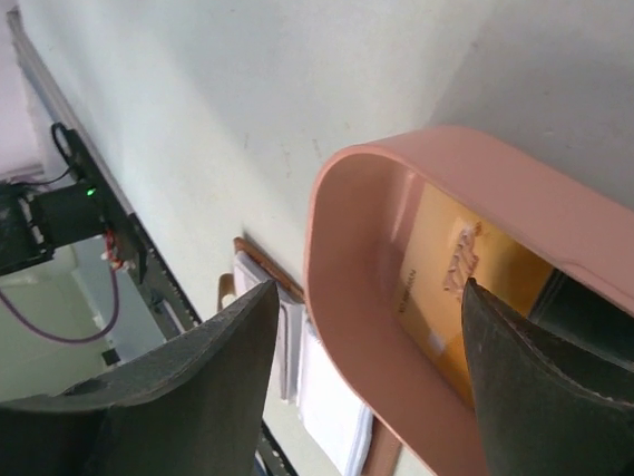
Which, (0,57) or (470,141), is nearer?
(470,141)

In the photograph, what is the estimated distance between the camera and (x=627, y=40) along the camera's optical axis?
0.349 ft

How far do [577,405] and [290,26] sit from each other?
7.58 inches

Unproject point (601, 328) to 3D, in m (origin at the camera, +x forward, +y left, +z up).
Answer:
(0.118, -0.074, -0.024)

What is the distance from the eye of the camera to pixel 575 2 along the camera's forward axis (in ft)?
0.371

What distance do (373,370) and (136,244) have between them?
1.340 feet

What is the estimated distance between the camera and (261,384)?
5.04 inches

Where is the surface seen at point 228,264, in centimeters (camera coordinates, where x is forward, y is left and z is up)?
(35.8, 6.2, -1.9)

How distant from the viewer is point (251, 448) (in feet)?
0.391

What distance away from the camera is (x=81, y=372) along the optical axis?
1859 millimetres

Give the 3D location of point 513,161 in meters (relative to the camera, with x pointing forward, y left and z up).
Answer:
(0.129, -0.055, 0.022)

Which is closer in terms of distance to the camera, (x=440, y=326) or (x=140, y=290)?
(x=440, y=326)

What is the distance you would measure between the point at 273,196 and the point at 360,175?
11.8 cm

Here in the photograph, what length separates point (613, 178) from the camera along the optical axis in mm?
119

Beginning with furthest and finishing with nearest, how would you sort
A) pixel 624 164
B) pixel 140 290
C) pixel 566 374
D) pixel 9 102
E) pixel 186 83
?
pixel 9 102 > pixel 140 290 > pixel 186 83 > pixel 624 164 > pixel 566 374

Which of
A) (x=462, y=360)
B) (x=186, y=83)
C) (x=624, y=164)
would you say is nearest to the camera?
(x=624, y=164)

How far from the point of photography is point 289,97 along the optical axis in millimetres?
228

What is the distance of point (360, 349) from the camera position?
18.9 cm

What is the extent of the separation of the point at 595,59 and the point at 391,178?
7.4 centimetres

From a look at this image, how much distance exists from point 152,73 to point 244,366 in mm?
299

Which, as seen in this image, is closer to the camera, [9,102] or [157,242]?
[157,242]

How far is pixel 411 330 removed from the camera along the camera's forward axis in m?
0.189

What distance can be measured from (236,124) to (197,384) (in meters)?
0.215
